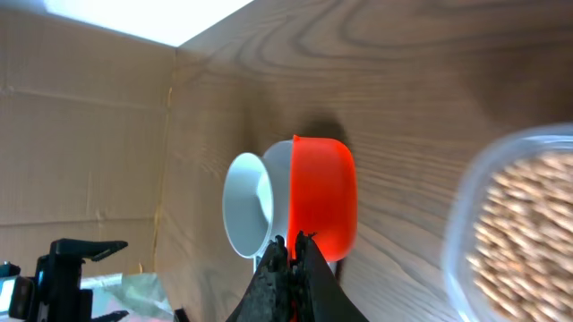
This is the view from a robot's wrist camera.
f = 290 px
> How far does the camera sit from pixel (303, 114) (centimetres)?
39.3cm
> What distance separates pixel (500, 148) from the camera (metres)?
0.145m
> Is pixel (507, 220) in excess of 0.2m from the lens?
no
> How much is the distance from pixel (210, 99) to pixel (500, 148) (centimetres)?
62.9cm
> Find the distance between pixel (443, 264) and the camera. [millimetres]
233mm
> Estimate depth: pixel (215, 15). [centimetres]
66.0cm
